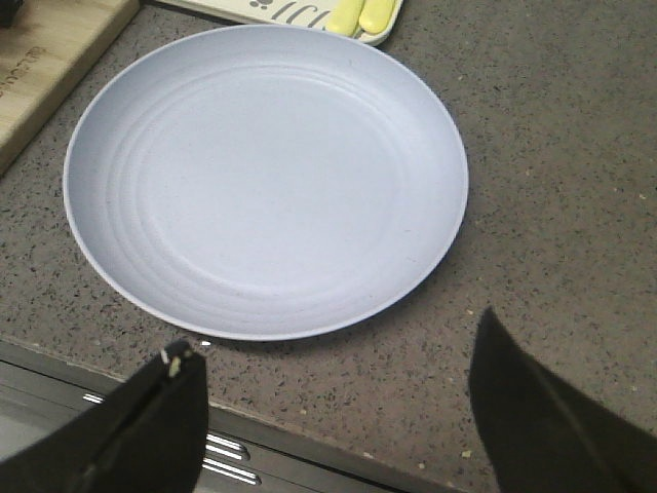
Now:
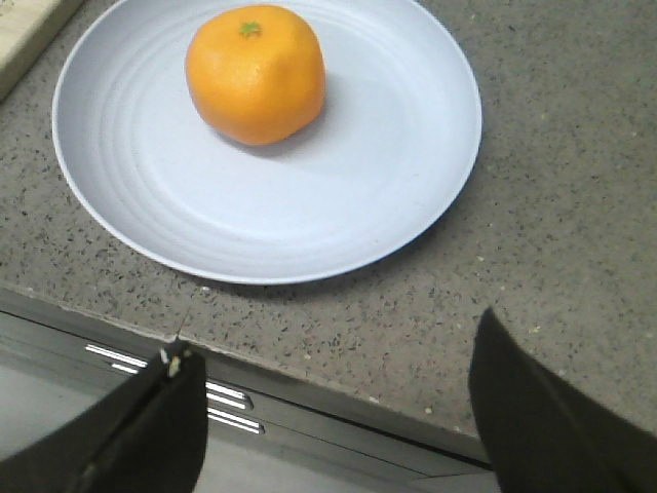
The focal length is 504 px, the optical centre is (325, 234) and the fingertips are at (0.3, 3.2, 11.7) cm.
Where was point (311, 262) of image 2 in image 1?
[308, 317]
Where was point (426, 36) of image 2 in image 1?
[415, 98]
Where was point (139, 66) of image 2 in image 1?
[146, 126]
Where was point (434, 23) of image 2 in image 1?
[423, 86]
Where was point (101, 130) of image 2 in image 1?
[108, 188]
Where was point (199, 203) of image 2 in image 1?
[200, 259]
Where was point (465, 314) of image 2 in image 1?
[456, 368]
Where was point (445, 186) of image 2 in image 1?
[435, 241]
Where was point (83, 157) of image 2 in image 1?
[91, 214]
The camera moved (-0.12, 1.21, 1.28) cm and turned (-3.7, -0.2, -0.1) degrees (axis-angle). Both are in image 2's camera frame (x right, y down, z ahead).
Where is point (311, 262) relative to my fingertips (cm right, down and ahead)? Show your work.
Match in image 1: (308, 317)
Lens distortion: small
Corrected for the turn = (308, 317) rotated by (3.7, 0.2, 0.1) degrees = (310, 284)
Disparity in y = 284 - 262 = 22 px
Pixels from centre = 284 - 234 = 50 px
Depth = (focal length × move down - pixels from centre × move ahead) / disparity = (504 × 1.21 - 50 × 1.28) / 22 = (609.84 - 64) / 22 = 545.84 / 22 = 24.8 cm
Right of the camera = (x - centre x) × depth / focal length = (311 - 325) × 24.8 / 504 = -0.7 cm
Down from the camera = (y - centre y) × depth / focal length = (262 - 234) × 24.8 / 504 = 1.4 cm
Offset = (right, down, depth) - fingertips = (-0.7, 1.4, 24.8) - (0.3, 3.2, 11.7) = (-1.0, -1.8, 13.1) cm
If I closed now, would that point be between the fingertips? no
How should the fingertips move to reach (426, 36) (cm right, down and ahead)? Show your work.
Match in image 1: (415, 98)
Lens distortion: small
Corrected for the turn = (415, 98) rotated by (3.7, 0.2, 0.1) degrees = (419, 62)
Disparity in y = 62 - 36 = 26 px
Pixels from centre = 62 - 234 = -172 px
Depth = (focal length × move down - pixels from centre × move ahead) / disparity = (504 × 1.21 - (-172) × 1.28) / 26 = (609.84 - (-220.16)) / 26 = 830 / 26 = 31.9 cm
Right of the camera ≈ 6.3 cm
Down from the camera ≈ -12.4 cm
Offset = (right, down, depth) - fingertips = (6.3, -12.4, 31.9) - (0.3, 3.2, 11.7) = (6.0, -15.6, 20.2) cm
If I closed now, would that point be between the fingertips? no
